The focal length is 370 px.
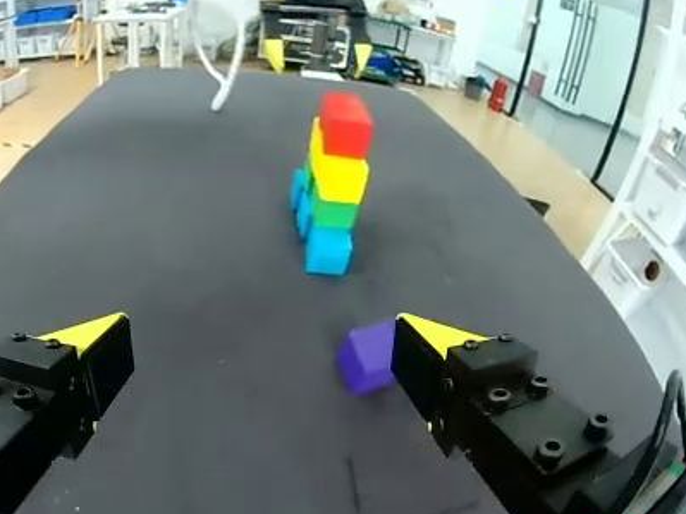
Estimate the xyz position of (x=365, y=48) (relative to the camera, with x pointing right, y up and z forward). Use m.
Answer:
(0.034, 0.238, 0.374)

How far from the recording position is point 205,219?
30.8 centimetres

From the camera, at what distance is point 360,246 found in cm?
32.9

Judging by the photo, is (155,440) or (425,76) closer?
(155,440)

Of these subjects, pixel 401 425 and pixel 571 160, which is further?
pixel 571 160

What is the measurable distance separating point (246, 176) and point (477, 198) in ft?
0.961

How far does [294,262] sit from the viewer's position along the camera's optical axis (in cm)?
29.6

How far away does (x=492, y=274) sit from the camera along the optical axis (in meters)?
0.339

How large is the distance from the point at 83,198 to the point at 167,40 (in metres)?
2.582

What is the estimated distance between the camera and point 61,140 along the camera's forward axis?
346 mm

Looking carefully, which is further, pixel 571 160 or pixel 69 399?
pixel 571 160

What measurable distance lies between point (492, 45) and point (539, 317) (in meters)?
5.278

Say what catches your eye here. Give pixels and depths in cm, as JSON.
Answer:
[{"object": "purple cube", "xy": [365, 354], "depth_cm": 20.6}]

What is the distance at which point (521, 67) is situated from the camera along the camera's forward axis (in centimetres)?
384.2

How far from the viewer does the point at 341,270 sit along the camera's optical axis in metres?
0.292

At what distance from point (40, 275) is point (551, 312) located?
44.4 centimetres

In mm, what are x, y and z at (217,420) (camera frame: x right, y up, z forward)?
(-65, -95, 183)

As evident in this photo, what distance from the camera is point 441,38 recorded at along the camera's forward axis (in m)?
4.246
